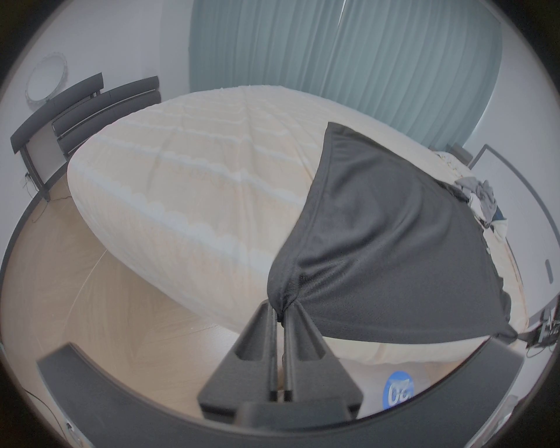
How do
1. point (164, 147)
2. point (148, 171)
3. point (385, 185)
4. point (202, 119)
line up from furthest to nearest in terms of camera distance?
1. point (202, 119)
2. point (385, 185)
3. point (164, 147)
4. point (148, 171)

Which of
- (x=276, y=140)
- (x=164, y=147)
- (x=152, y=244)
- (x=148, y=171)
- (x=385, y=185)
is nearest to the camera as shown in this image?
(x=152, y=244)

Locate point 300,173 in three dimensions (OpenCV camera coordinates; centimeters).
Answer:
(2.7, -6.5, 18.6)

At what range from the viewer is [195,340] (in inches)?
14.17

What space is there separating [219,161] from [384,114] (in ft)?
5.62

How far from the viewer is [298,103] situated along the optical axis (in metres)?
0.51

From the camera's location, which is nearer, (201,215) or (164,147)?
(201,215)

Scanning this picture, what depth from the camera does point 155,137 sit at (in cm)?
19.1

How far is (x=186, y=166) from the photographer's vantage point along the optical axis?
0.16 metres

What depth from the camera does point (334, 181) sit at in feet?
0.59

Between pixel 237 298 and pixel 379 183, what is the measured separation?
24.1 cm

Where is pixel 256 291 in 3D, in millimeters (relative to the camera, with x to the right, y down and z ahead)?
(-16, 49, 105)

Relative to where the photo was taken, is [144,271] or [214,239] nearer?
[214,239]

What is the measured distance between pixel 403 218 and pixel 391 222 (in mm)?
33

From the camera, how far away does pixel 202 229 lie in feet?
0.39

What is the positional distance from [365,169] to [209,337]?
1.919 ft

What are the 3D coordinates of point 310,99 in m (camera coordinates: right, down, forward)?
(0.172, -0.701, 0.687)

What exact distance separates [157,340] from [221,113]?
679 millimetres

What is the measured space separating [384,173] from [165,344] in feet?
2.37

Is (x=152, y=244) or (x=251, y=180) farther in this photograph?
(x=251, y=180)

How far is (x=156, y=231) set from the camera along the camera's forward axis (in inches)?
4.49

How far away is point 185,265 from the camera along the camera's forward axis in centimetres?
11.1

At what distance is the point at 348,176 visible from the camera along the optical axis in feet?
0.63
